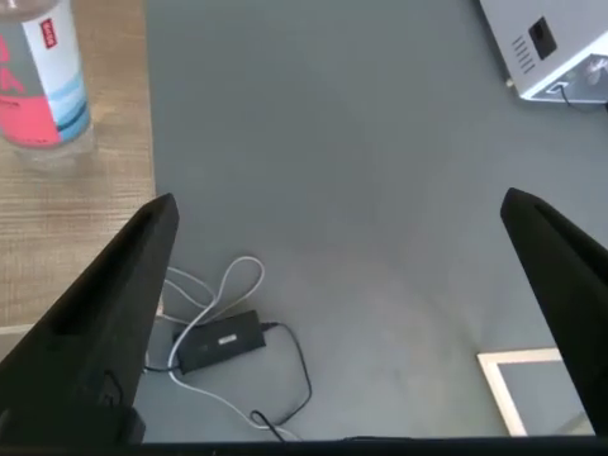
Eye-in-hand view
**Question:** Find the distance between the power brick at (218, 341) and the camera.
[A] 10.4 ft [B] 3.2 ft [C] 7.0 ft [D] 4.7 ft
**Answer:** B

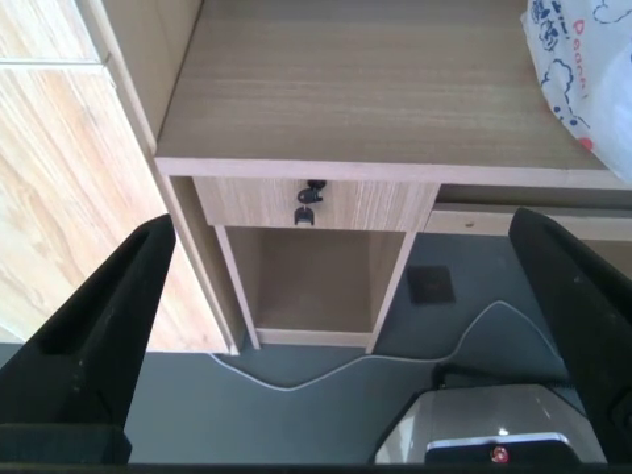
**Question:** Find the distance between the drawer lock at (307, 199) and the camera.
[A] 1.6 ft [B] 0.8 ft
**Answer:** A

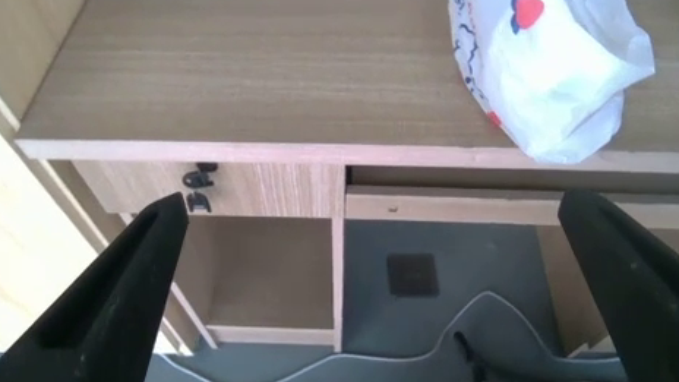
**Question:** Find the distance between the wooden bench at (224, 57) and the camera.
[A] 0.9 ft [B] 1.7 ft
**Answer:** B

